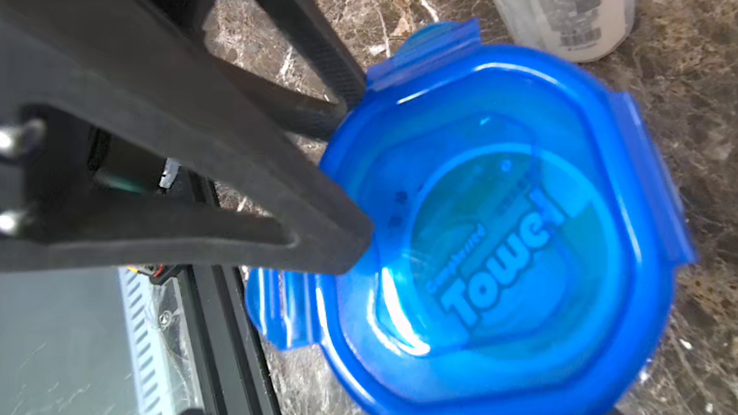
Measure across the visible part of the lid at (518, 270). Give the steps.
Real size ≈ 8.3 cm
Opposite edges: (323, 158), (653, 349)
Size in pixels = √((653 − 323)² + (349 − 158)²) = 381 px
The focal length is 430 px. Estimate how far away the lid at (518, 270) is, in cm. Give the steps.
Depth = focal length × real size / size in pixels = 430 × 8.3 / 381 = 9.4 cm
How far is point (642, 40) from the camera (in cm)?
23.2
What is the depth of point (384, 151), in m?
0.113
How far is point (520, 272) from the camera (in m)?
0.090
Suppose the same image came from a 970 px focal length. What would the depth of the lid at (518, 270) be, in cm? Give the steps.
Depth = focal length × real size / size in pixels = 970 × 8.3 / 381 = 21.1 cm
